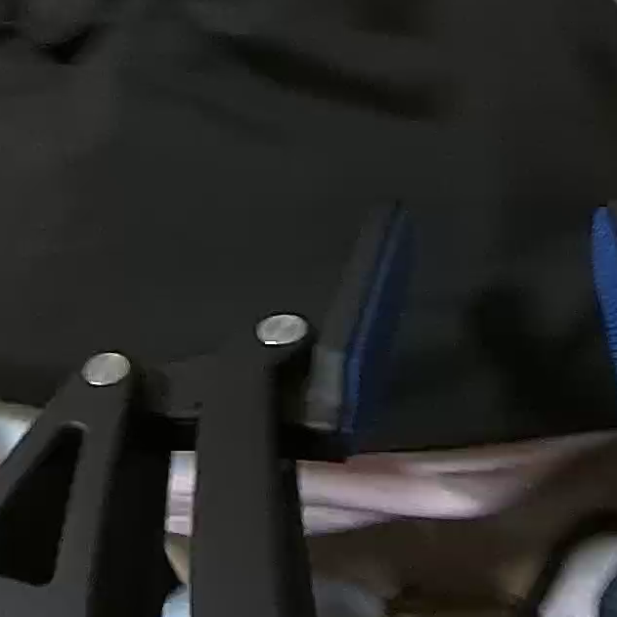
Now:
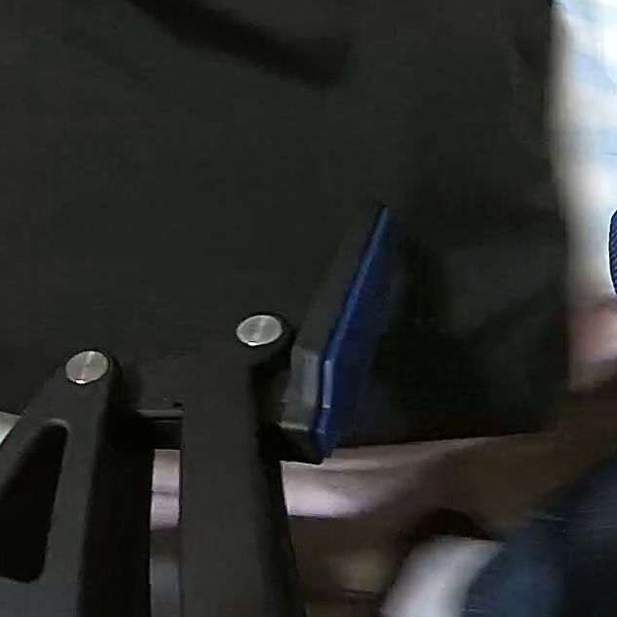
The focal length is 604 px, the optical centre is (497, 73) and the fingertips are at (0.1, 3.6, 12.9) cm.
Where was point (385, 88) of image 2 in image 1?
[469, 117]
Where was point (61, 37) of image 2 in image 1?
[187, 104]
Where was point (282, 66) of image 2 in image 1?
[386, 109]
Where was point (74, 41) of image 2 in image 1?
[199, 107]
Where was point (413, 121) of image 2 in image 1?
[495, 145]
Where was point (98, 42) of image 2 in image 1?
[212, 103]
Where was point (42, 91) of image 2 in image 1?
[167, 152]
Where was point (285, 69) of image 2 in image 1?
[389, 111]
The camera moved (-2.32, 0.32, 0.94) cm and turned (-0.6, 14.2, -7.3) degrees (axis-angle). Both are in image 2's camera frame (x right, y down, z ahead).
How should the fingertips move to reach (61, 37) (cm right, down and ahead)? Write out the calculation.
In image 1: (187, 104)
Lens distortion: too large to triangulate
Estimated depth ≈ 17.3 cm
Right of the camera ≈ -15.5 cm
Down from the camera ≈ -1.3 cm
From the fingertips = (right, down, depth) - fingertips = (-15.5, -1.3, 17.3) - (0.1, 3.6, 12.9) = (-15.6, -4.9, 4.4) cm
Between the fingers? no
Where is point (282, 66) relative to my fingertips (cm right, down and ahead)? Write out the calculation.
In image 1: (386, 109)
Lens distortion: too large to triangulate
Estimated depth ≈ 18.0 cm
Right of the camera ≈ -6.7 cm
Down from the camera ≈ -0.2 cm
From the fingertips = (right, down, depth) - fingertips = (-6.7, -0.2, 18.0) - (0.1, 3.6, 12.9) = (-6.8, -3.8, 5.1) cm
Between the fingers? no
